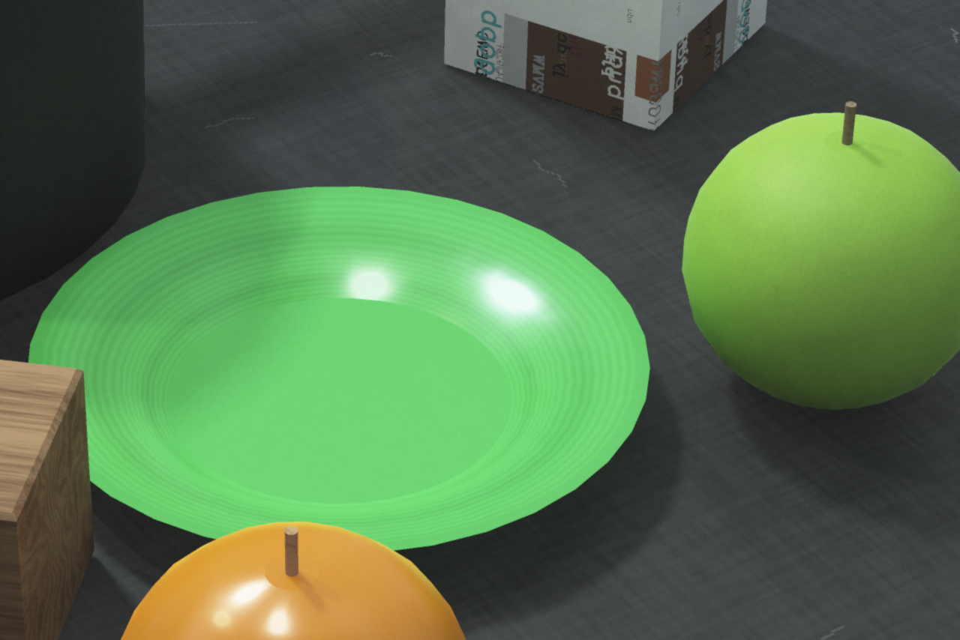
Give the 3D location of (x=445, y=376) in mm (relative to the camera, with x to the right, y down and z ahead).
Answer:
(-8, 13, 769)

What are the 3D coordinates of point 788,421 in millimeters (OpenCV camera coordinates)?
(72, 24, 765)

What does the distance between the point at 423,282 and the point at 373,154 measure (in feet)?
0.234

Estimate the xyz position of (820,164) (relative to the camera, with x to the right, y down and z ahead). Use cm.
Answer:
(7.7, -3.5, 73.7)

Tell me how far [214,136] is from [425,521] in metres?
0.185

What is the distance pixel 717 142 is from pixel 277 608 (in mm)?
293

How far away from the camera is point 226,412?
2.479 ft

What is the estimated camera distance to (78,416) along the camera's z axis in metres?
0.690

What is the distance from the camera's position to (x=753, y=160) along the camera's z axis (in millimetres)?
745

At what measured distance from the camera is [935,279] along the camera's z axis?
0.733 meters

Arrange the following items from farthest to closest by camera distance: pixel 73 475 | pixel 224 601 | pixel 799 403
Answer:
pixel 799 403
pixel 73 475
pixel 224 601

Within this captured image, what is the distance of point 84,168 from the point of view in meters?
0.801

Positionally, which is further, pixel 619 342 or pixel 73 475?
pixel 619 342

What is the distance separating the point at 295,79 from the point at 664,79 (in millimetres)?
102

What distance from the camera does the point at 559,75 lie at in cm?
87.3

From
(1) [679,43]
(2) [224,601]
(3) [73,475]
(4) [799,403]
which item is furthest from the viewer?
(1) [679,43]

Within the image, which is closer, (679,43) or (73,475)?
(73,475)

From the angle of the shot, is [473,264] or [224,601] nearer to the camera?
[224,601]

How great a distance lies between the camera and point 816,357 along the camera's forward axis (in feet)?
2.412

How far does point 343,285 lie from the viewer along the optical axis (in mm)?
796

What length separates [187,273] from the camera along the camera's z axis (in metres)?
0.789

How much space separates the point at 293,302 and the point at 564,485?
10.6cm

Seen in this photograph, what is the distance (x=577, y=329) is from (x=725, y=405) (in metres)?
0.039
